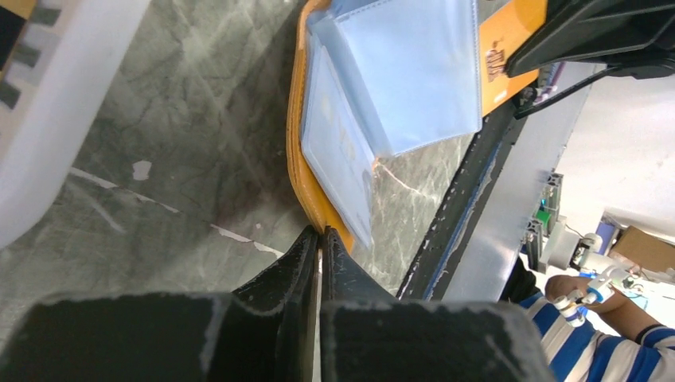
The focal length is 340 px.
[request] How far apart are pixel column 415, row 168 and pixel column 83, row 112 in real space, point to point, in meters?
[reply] Roughly 0.232 metres.
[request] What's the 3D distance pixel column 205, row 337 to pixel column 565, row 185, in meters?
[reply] Roughly 2.324 metres.
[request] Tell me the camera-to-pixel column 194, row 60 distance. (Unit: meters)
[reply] Roughly 0.120 metres.
